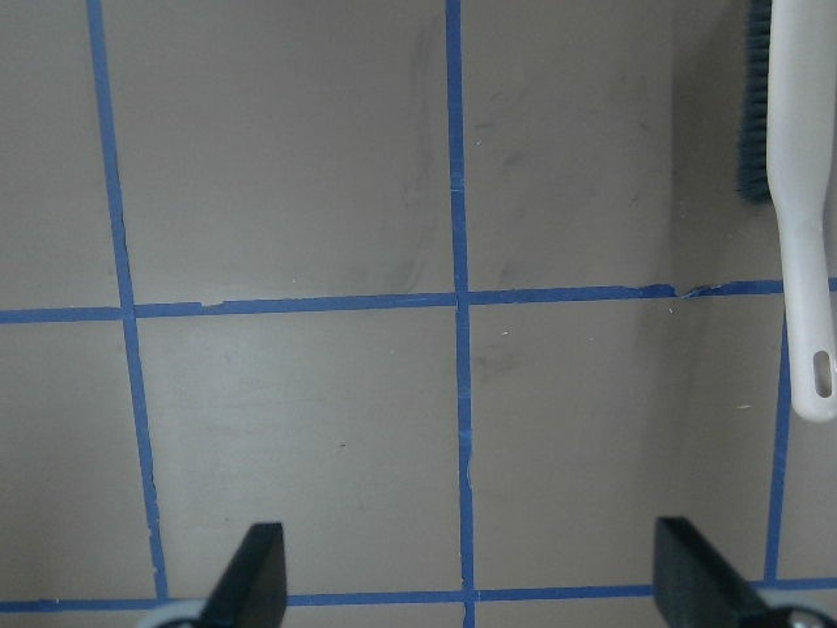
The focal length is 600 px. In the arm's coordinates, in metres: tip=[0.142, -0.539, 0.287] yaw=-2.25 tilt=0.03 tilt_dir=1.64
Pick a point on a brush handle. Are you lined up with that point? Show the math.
Brush handle: pixel (803, 25)
Going straight down, the gripper lands at: (447, 348)
Gap right in the image ≈ 0.210 m
Gap up in the image ≈ 0.199 m
Image right, in the arm's axes = (cos(yaw), sin(yaw)) = (cos(-2.25), sin(-2.25)) = (-0.628, -0.778)
Image up, in the arm's axes = (-sin(yaw), cos(yaw)) = (0.778, -0.628)
Move = gap right × image right + gap up × image up = 0.210 × (-0.628, -0.778) + 0.199 × (0.778, -0.628) = (0.023, -0.288) m
Goal = tip + move = (0.142, -0.539) + (0.023, -0.288) = (0.165, -0.827) m
Length of the move = √(0.023² + (-0.288)²) = 0.289 m
Lined up (within 0.02 m)? 0.289 ≥ 0.02, so no
